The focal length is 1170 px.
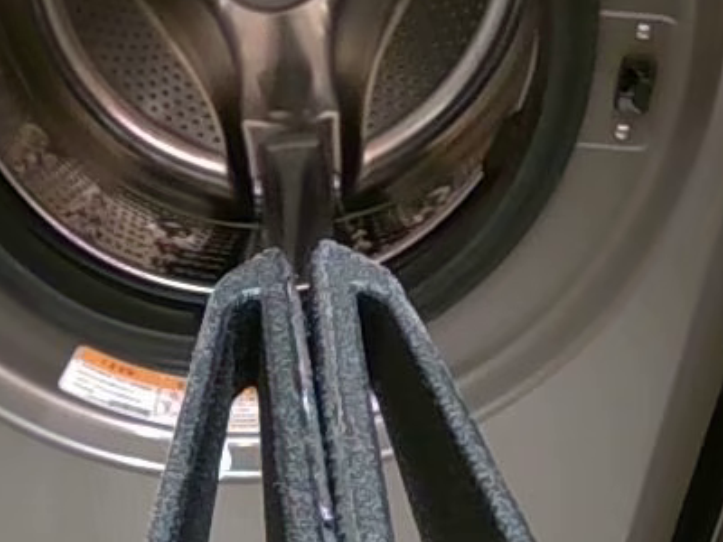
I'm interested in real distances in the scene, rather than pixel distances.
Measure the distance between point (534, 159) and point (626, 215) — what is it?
0.229 feet

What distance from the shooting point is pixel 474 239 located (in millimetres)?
787

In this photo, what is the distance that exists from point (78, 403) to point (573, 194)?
1.207ft

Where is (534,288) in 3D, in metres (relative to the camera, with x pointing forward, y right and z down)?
(0.802, 0.111, 0.011)

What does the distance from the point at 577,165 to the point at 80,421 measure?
0.381m

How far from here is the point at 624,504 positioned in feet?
2.826

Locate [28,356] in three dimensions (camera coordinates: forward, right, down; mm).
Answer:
(822, -238, 60)

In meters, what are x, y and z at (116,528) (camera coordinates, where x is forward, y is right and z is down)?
(0.857, -0.182, 0.190)

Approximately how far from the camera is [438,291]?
796 mm

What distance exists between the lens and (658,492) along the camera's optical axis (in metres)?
0.864

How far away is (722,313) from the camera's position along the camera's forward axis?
79.6cm

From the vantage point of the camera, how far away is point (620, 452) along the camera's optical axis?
0.839 meters

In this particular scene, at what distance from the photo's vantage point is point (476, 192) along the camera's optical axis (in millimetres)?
795

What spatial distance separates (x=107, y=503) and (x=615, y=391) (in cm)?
36.5

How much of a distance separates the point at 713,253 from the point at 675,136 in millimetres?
79

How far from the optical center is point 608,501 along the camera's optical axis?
0.859m

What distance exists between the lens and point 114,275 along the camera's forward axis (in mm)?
832
